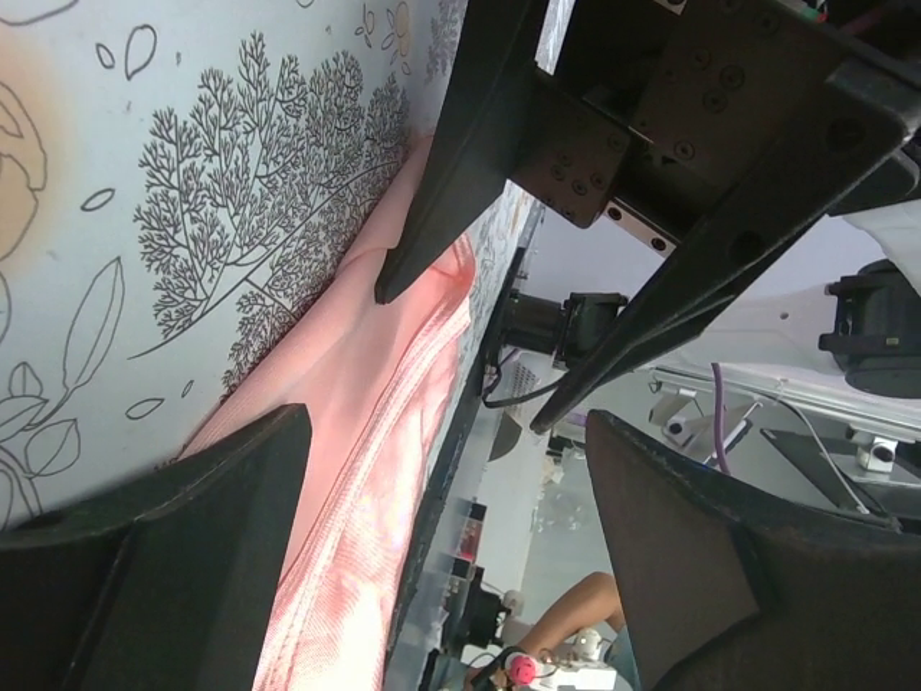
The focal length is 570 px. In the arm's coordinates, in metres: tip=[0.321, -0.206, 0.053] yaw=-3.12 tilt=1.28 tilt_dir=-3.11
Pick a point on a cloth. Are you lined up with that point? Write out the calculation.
Cloth: at (371, 367)
Going straight down, the gripper lands at: (310, 384)
Offset right in the picture ≈ 0.034 m
Offset up in the picture ≈ -0.034 m, after correcting for the viewing angle (in raw pixels, the point is above the landing spot)
Picture right, in the arm's axes = (cos(yaw), sin(yaw)) = (cos(-3.12), sin(-3.12)) = (-1.000, -0.022)
Picture up, in the arm's axes = (-sin(yaw), cos(yaw)) = (0.022, -1.000)
Move = offset right * picture right + offset up * picture up = 0.034 * (-1.000, -0.022) + (-0.034) * (0.022, -1.000) = (-0.035, 0.033) m
New position = tip + move = (0.321, -0.206) + (-0.035, 0.033) = (0.286, -0.173) m
Length of the move = sqrt((-0.035)^2 + 0.033^2) = 0.048 m
Lined up (within 0.02 m)? 0.048 >= 0.02, so no
